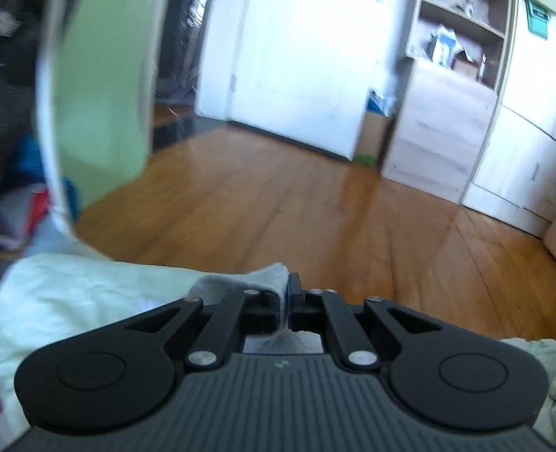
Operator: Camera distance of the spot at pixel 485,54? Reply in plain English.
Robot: Looking through the camera, the spot at pixel 485,54 is about 85.6 centimetres away.
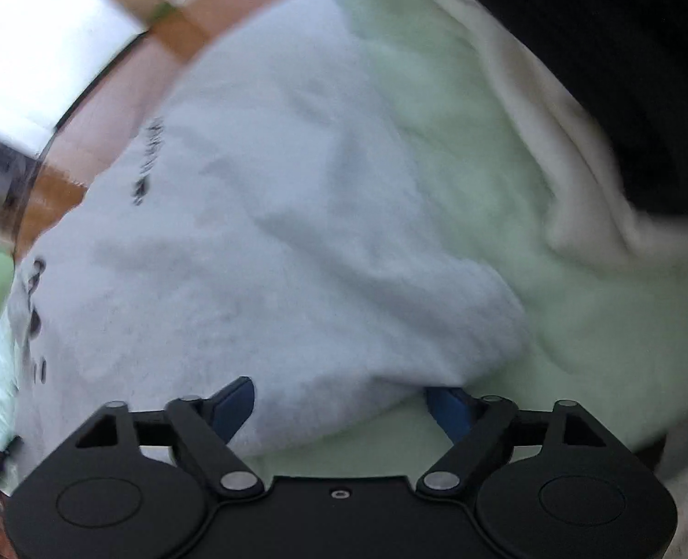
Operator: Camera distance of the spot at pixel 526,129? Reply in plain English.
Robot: Looking through the camera, the spot at pixel 526,129 is about 15.4 centimetres away.
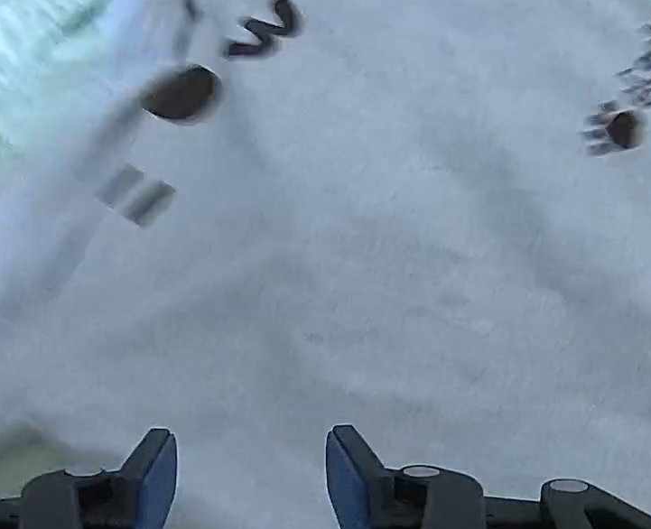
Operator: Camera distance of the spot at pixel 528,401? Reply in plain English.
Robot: Looking through the camera, the spot at pixel 528,401 is about 23.6 centimetres away.
